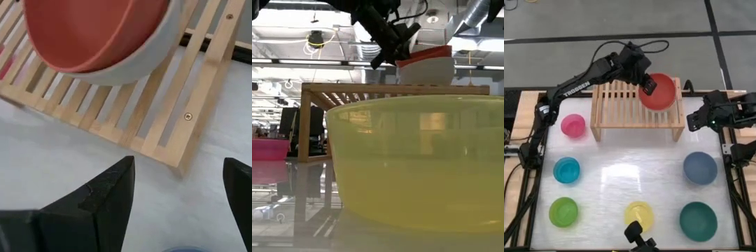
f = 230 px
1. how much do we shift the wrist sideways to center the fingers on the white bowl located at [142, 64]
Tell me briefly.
From here, 2.5 cm left.
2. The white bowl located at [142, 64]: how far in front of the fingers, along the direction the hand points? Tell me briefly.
Roughly 11.3 cm ahead of the tips.
